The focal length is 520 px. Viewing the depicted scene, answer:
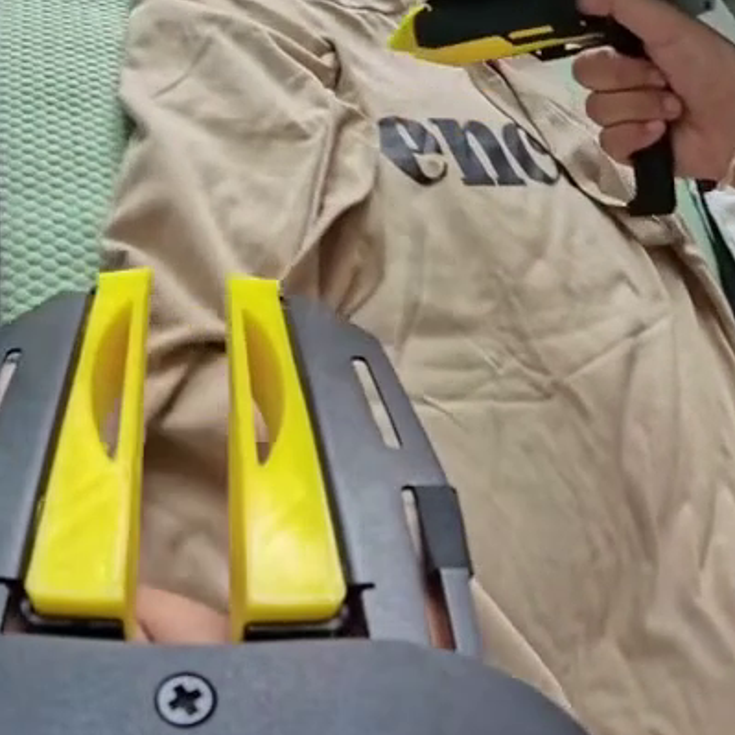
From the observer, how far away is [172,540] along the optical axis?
0.203 metres

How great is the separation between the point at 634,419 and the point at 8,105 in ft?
1.500

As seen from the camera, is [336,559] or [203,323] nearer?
[336,559]

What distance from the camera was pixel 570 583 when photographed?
0.289m

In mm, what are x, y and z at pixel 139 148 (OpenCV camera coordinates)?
(-123, -123, 251)

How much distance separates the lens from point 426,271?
1.057 ft

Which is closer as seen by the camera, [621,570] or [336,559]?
[336,559]

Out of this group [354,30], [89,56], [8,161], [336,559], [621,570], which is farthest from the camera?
[354,30]

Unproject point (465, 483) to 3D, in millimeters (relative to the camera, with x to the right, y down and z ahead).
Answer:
(53, 61, 278)

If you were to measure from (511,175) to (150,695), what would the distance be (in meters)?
0.432

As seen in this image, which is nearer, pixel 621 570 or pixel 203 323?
pixel 203 323

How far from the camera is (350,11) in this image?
1.325ft

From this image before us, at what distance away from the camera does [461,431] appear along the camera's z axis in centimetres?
29.0

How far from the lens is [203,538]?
0.209 meters

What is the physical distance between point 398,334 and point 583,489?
0.499ft

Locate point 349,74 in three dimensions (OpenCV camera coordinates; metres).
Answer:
(-0.003, -0.227, 0.369)

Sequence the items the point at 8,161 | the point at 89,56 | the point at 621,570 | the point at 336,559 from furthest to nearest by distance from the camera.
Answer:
1. the point at 621,570
2. the point at 89,56
3. the point at 8,161
4. the point at 336,559

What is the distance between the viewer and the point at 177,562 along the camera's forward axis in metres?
0.200

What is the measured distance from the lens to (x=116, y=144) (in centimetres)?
24.7

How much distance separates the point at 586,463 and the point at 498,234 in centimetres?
16.6

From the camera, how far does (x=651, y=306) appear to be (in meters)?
0.432

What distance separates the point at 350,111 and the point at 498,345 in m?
0.191

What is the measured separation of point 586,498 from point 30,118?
39.9 cm
